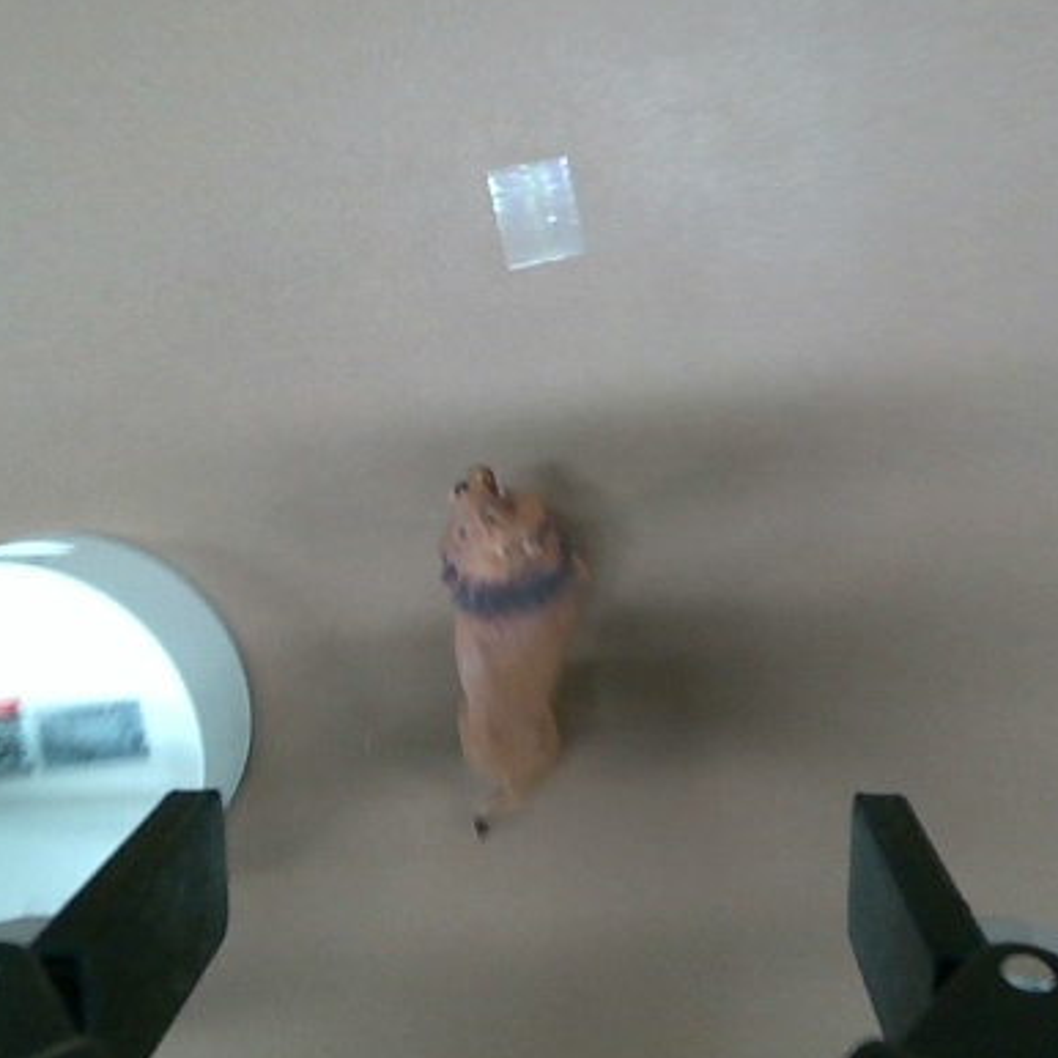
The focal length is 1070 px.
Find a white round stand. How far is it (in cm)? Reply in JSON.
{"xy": [26, 724], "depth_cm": 31.8}
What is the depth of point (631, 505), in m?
0.328
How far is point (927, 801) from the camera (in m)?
0.336
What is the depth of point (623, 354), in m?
0.322
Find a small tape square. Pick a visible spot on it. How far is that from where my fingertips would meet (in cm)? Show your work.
Where the fingertips would meet: at (542, 819), depth ~ 16.4 cm
Small tape square: at (535, 215), depth ~ 31.7 cm
Forward = object depth - fingertip depth = 31.7 - 16.4 = 15.3 cm
Right of the fingertips ~ -1.1 cm
Down from the fingertips ~ -12.3 cm
Straight-line distance = sqrt(forward**2 + right**2 + down**2) = sqrt(15.3**2 + (-1.1)**2 + (-12.3)**2) = 19.7 cm
